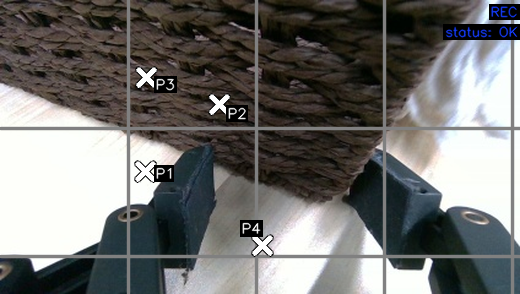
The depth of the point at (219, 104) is 7.9 cm.
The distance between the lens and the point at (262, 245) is 9.5 cm.
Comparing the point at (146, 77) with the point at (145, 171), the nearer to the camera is the point at (146, 77).
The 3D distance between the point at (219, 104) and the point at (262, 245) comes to 5.2 cm.
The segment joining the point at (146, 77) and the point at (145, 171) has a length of 4.3 cm.
